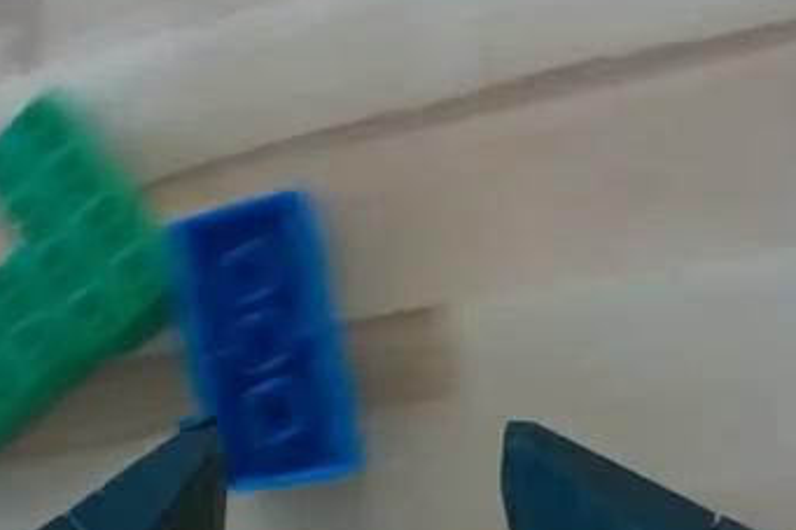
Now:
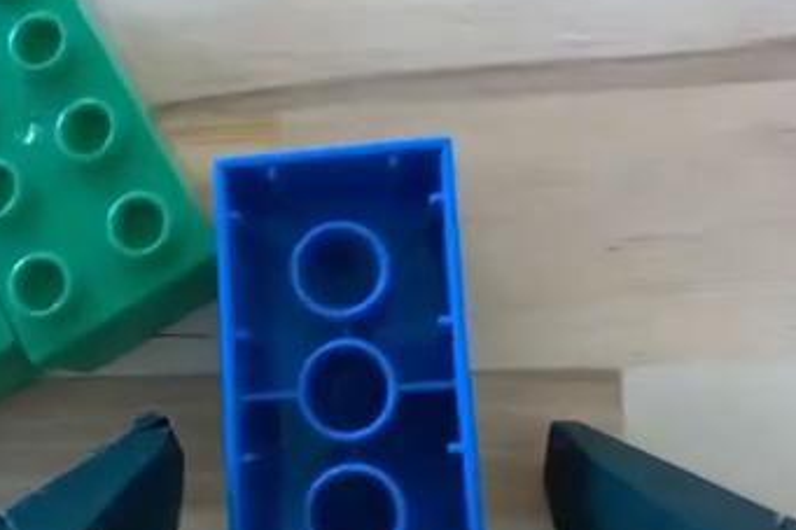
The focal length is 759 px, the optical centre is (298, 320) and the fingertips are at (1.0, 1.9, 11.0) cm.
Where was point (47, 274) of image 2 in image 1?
[89, 302]
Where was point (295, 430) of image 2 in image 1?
[237, 369]
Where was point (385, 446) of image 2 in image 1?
[288, 371]
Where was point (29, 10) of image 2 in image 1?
[57, 149]
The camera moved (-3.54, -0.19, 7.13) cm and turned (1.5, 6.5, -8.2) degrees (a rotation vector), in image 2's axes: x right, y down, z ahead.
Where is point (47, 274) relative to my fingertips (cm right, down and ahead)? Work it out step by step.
Same point in image 1: (89, 302)
Lens distortion: small
Corrected for the turn = (89, 302) rotated by (-1.5, -6.5, 8.2) degrees = (-3, 284)
Parallax in x = -3 - 47 = -50 px
Pixels from centre = -3 - 298 = -301 px
Depth = (focal length * move right - pixels from centre * move ahead) / parallax = (759 * (-3.54) - (-301) * 7.13) / (-50) = (-2686.86 - (-2146.13)) / (-50) = -540.73 / (-50) = 10.8 cm
Right of the camera = (x - centre x) * depth / focal length = (47 - 298) * 10.8 / 759 = -3.6 cm
Down from the camera = (y - centre y) * depth / focal length = (274 - 320) * 10.8 / 759 = -0.7 cm
From the fingertips = (right, down, depth) - fingertips = (-3.6, -0.7, 10.8) - (1.0, 1.9, 11.0) = (-4.6, -2.6, -0.2) cm
Would closing now pinch that exact spot? no
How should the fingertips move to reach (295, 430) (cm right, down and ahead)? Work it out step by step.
Same point in image 1: (237, 369)
Lens distortion: small
Corrected for the turn = (237, 369) rotated by (-1.5, -6.5, 8.2) degrees = (141, 374)
Parallax in x = 141 - 295 = -154 px
Pixels from centre = 141 - 298 = -157 px
Depth = (focal length * move right - pixels from centre * move ahead) / parallax = (759 * (-3.54) - (-157) * 7.13) / (-154) = (-2686.86 - (-1119.41)) / (-154) = -1567.45 / (-154) = 10.2 cm
Right of the camera = (x - centre x) * depth / focal length = (295 - 298) * 10.2 / 759 = 0.0 cm
Down from the camera = (y - centre y) * depth / focal length = (430 - 320) * 10.2 / 759 = 1.5 cm
From the fingertips = (right, down, depth) - fingertips = (0.0, 1.5, 10.2) - (1.0, 1.9, 11.0) = (-1.0, -0.4, -0.8) cm
Would closing now pinch that exact spot? yes
